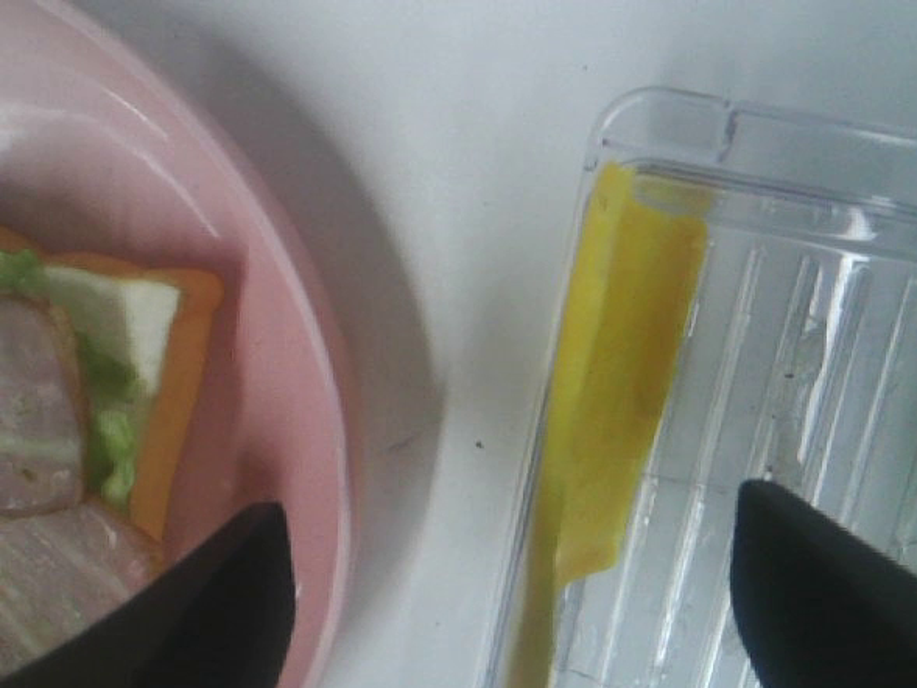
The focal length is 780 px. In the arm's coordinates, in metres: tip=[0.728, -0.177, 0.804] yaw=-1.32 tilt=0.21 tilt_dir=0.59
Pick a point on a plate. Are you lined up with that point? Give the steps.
Plate: pixel (112, 167)
Spot straight below the gripper: (511, 438)
Offset right in the image ≈ -0.086 m
Offset up in the image ≈ 0.059 m
Image right, in the arm's axes = (cos(yaw), sin(yaw)) = (cos(-1.32), sin(-1.32)) = (0.248, -0.969)
Image up, in the arm's axes = (-sin(yaw), cos(yaw)) = (0.969, 0.248)
Move = offset right · image right + offset up · image up = -0.086 · (0.248, -0.969) + 0.059 · (0.969, 0.248) = (0.036, 0.098) m
Target = tip + move = (0.728, -0.177) + (0.036, 0.098) = (0.764, -0.079) m
Length of the move = √(0.036² + 0.098²) = 0.104 m
Lined up (within 0.02 m)? 0.104 ≥ 0.02, so no
